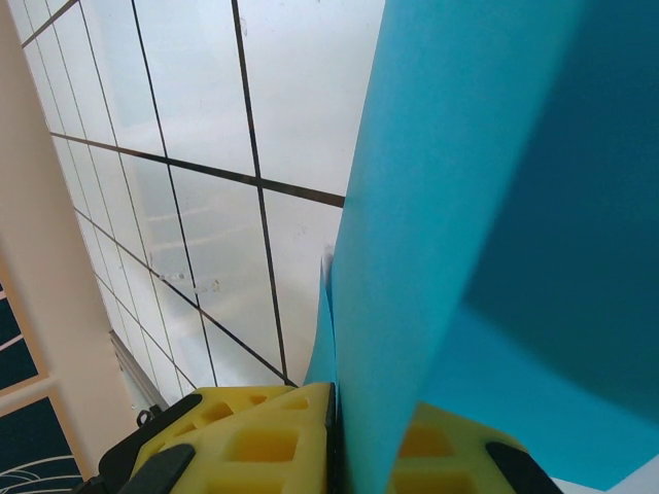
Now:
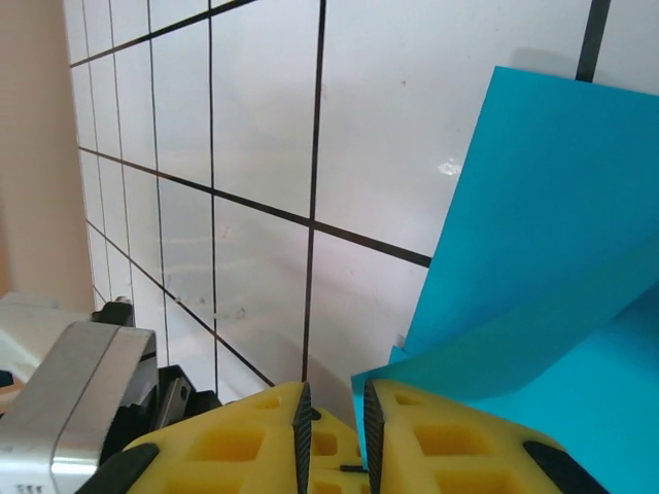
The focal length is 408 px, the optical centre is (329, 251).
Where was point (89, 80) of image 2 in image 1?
[40, 58]
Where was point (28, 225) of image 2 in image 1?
[17, 221]
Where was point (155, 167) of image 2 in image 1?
[115, 143]
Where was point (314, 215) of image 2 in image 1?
[259, 173]
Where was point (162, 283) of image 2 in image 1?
[146, 262]
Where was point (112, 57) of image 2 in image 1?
[52, 27]
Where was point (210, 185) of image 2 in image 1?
[164, 155]
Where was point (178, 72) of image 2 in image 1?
[112, 34]
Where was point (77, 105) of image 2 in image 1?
[38, 88]
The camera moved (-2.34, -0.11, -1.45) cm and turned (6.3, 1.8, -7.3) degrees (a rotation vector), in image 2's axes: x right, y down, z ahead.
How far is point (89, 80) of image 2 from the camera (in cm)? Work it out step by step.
Match in image 1: (40, 58)
Lens distortion: small
Corrected for the turn = (40, 58) rotated by (-6.3, -1.8, 7.3) degrees = (59, 73)
Disparity in x = 59 - 89 = -30 px
Pixels from centre = 59 - 329 = -270 px
Depth = (focal length · move right - pixels from centre · move ahead) / disparity = (408 · (-2.34) - (-270) · (-1.45)) / (-30) = (-954.72 - 391.5) / (-30) = -1346.22 / (-30) = 44.9 cm
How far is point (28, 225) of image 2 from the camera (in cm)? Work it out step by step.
Match in image 1: (17, 221)
Lens distortion: small
Corrected for the turn = (17, 221) rotated by (-6.3, -1.8, 7.3) degrees = (2, 225)
Disparity in x = 2 - 28 = -26 px
Pixels from centre = 2 - 329 = -327 px
Depth = (focal length · move right - pixels from centre · move ahead) / disparity = (408 · (-2.34) - (-327) · (-1.45)) / (-26) = (-954.72 - 474.15) / (-26) = -1428.87 / (-26) = 55.0 cm
